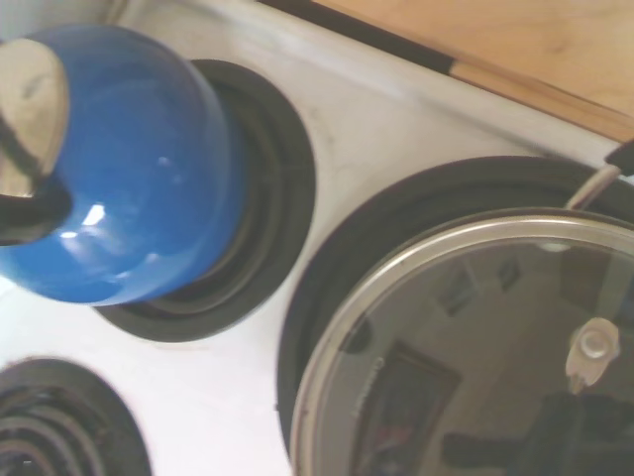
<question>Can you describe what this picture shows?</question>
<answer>A blue kettle and a pan with a glass lid sit on the dark burners of a white stove, with another burner empty and a wooden surface at the top right.</answer>
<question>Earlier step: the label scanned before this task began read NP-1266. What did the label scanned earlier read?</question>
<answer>The label read NP-1266.</answer>
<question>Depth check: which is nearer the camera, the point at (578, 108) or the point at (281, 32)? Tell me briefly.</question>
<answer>Looks like the point at (578, 108).</answer>
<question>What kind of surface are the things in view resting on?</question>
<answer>A white stovetop with coil burners</answer>
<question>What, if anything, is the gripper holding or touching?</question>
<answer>No gripper can be clearly seen holding or touching anything in this view.</answer>
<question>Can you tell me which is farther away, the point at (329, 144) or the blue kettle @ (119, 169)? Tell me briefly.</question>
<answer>Farther: the point at (329, 144)</answer>
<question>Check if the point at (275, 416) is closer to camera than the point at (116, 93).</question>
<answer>no</answer>
